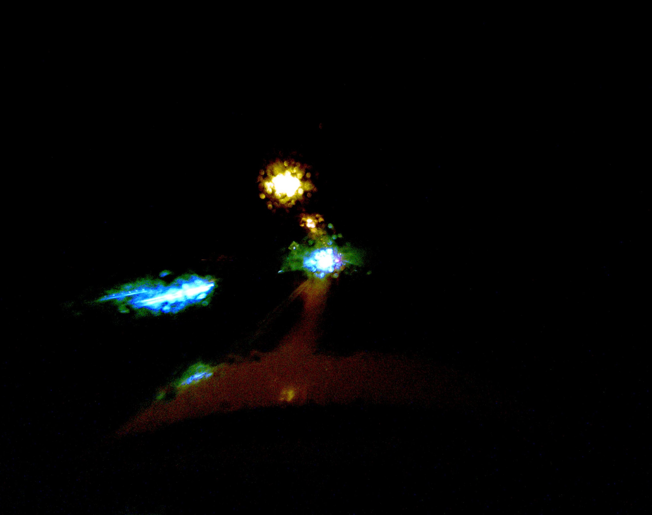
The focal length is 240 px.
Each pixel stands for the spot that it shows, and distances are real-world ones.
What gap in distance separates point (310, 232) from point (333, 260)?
5470 mm

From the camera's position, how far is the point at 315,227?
90.6 ft

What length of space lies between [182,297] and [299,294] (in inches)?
197

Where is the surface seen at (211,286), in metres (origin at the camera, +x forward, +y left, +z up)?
(5.92, 2.89, -0.73)

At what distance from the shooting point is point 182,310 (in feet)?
18.1

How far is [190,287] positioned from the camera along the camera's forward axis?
222 inches

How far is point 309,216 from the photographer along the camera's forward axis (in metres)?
21.0

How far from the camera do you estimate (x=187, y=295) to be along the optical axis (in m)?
5.56

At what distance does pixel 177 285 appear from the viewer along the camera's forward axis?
5.54 metres

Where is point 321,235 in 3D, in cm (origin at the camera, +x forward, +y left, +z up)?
(3854, 143, 318)

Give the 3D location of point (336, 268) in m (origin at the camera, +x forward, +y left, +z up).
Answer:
(37.33, -0.91, -1.91)

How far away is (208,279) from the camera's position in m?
5.87

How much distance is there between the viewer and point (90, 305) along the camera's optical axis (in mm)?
6728

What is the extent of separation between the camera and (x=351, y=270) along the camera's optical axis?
26.1m
